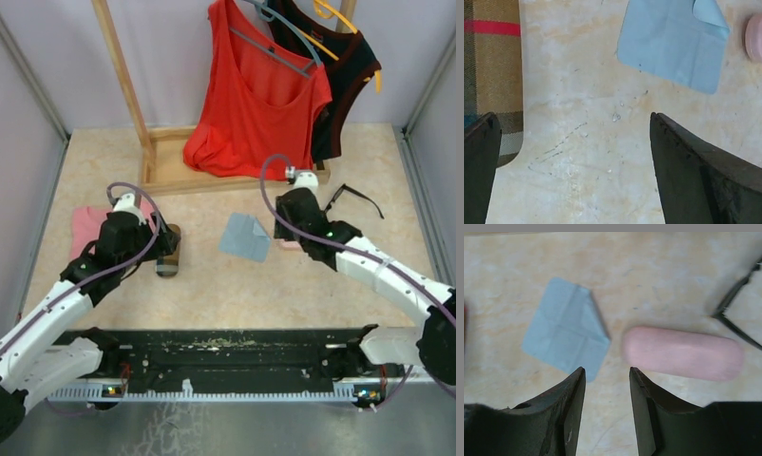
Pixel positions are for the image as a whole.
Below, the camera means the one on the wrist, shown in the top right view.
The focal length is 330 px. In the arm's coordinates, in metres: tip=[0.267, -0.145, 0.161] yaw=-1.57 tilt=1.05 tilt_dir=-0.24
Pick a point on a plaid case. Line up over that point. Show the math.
Plaid case: at (482, 58)
Where the gripper would land: (520, 121)
Gap right in the image ≈ -0.032 m
Gap up in the image ≈ 0.045 m
Image right, in the arm's axes = (cos(yaw), sin(yaw)) = (cos(-1.57), sin(-1.57)) = (0.001, -1.000)
Image up, in the arm's axes = (-sin(yaw), cos(yaw)) = (1.000, 0.001)
Move = gap right · image right + gap up · image up = -0.032 · (0.001, -1.000) + 0.045 · (1.000, 0.001) = (0.045, 0.032) m
Target = tip + move = (0.267, -0.145) + (0.045, 0.032) = (0.312, -0.113) m
Length of the move = √(0.045² + 0.032²) = 0.055 m
Lined up before the move (within 0.02 m)? 0.055 ≥ 0.02, so no
